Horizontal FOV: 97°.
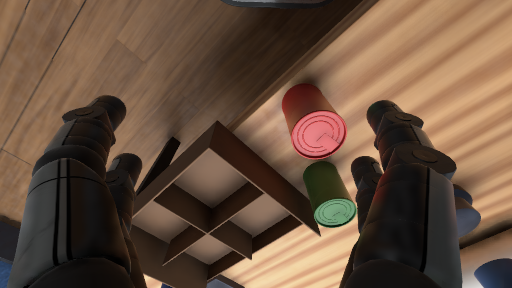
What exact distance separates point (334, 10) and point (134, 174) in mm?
1038

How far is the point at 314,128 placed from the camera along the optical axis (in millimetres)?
253

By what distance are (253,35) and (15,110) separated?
121.5 cm

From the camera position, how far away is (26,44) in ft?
3.183

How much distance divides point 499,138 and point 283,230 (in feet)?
1.289

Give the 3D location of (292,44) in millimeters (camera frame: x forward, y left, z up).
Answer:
(983, -157, 427)

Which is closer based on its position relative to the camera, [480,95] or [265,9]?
[480,95]

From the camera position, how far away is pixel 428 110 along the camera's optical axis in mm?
347

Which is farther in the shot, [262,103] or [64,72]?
[64,72]

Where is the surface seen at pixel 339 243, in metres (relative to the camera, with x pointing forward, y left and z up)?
(0.511, -0.186, -0.222)

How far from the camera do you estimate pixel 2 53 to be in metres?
0.987

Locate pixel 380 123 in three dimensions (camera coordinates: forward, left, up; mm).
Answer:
(108, -59, 10)

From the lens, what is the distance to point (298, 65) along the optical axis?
0.334m

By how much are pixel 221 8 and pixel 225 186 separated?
2.608ft

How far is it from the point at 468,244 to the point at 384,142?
64.6 centimetres

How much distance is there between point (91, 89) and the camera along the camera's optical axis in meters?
1.074

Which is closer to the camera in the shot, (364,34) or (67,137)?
(67,137)

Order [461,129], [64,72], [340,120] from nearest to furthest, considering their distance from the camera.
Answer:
1. [340,120]
2. [461,129]
3. [64,72]

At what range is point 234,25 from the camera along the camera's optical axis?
94.3 centimetres

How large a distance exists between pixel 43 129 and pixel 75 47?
50.8cm

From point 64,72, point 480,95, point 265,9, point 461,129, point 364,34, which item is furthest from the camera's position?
point 64,72

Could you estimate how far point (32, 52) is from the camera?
98.7cm

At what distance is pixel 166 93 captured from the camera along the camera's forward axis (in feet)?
3.569
